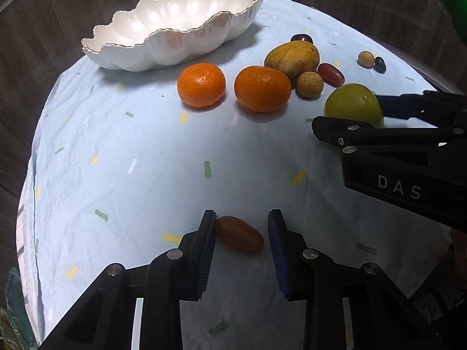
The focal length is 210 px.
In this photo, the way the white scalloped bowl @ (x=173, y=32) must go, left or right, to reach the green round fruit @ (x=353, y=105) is right.
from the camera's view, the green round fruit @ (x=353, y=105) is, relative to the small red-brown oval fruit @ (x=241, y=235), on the right.
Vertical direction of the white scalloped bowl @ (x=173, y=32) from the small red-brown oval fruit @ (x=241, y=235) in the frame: up
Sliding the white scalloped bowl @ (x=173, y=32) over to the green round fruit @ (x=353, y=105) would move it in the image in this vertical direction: down.
